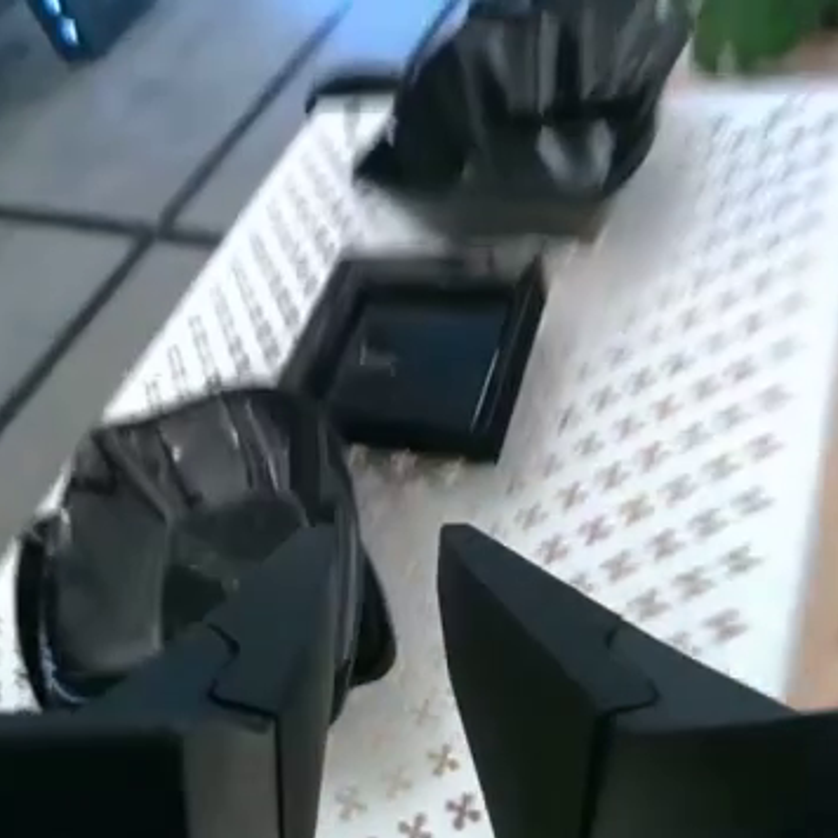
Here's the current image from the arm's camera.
viewer distance to the glossy black mini shaped plate near (417, 340):
9 in.
